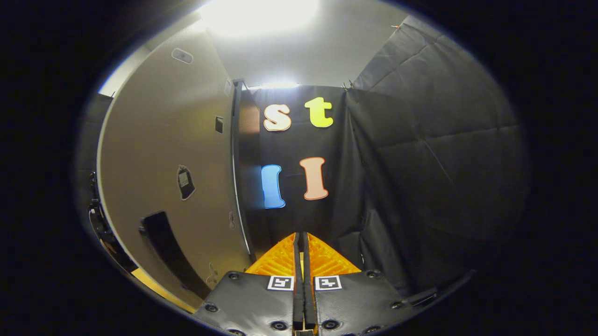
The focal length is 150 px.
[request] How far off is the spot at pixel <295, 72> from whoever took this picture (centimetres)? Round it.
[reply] It's about 106 centimetres away.
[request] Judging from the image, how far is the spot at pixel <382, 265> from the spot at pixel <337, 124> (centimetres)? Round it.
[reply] Best guess: 110 centimetres.
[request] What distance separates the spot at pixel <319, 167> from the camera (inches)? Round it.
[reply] Looks like 38 inches.
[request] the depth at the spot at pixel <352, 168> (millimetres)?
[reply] It's about 934 millimetres away.
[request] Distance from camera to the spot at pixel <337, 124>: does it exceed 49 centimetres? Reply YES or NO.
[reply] YES.
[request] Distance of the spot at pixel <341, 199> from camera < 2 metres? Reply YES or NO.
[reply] YES.
